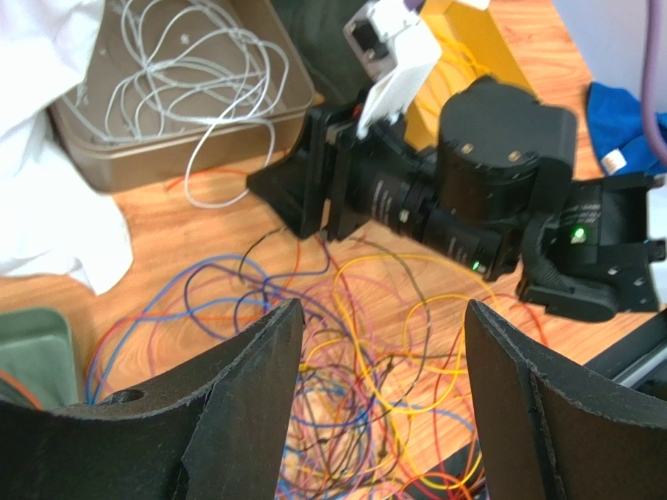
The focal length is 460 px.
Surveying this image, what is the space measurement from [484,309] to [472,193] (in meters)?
0.107

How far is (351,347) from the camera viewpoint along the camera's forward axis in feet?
1.263

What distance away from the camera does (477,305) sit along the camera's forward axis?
0.441 ft

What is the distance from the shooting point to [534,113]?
211 millimetres

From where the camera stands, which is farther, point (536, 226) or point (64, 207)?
point (64, 207)

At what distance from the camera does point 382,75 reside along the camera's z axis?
0.881 feet

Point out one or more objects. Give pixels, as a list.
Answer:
- wires (395, 346)

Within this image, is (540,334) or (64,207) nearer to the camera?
(64,207)

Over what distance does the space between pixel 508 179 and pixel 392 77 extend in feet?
0.322

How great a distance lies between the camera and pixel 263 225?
0.397 m

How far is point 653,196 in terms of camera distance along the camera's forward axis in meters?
0.232

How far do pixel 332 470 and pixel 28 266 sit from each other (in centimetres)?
24.8

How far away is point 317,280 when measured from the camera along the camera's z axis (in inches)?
15.61

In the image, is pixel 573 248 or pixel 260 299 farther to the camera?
pixel 260 299

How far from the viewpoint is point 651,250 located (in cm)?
21.9

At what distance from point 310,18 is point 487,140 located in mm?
251

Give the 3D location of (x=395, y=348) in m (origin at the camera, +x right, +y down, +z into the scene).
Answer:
(0.055, 0.086, 0.399)

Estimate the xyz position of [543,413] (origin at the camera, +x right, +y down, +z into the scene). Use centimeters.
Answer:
(3.5, 2.7, 7.2)
